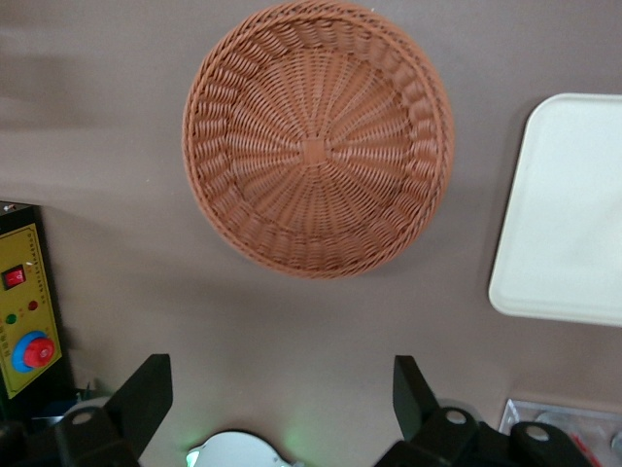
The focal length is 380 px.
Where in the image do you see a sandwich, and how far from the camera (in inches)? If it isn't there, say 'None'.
None
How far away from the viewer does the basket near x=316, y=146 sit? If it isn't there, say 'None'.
17.5 inches
